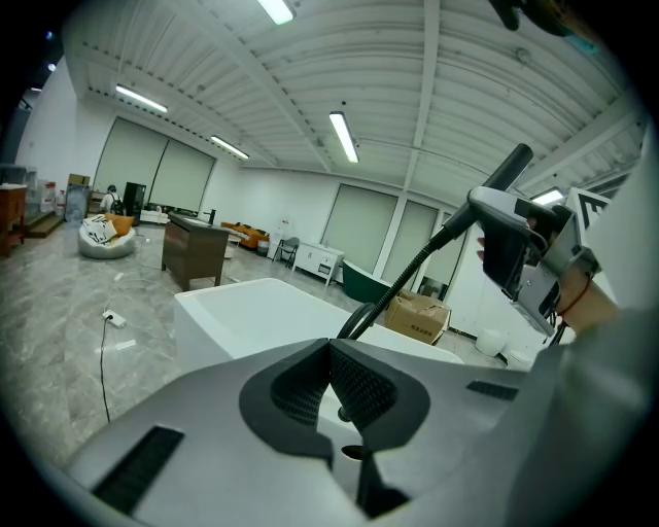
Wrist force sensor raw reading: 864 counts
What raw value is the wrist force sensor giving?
864 counts
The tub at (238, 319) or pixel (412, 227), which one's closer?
the tub at (238, 319)
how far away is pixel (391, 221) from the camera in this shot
11.8ft
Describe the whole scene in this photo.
A fisheye view shows a grey gripper with black jaws in front of a white tub, in a large room with a shiny grey tiled floor and a white ribbed ceiling with strip lights. A cardboard box, a dark desk, a white cabinet and a beanbag-like seat are spread around the room, with pale blinds over the windows. On the right, a person's arm is next to a device with a black cylindrical part.
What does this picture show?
It shows a wide-angle view from a gripper in a big, bright room with a white tub just ahead, scattered furniture and a person's arm on the right.
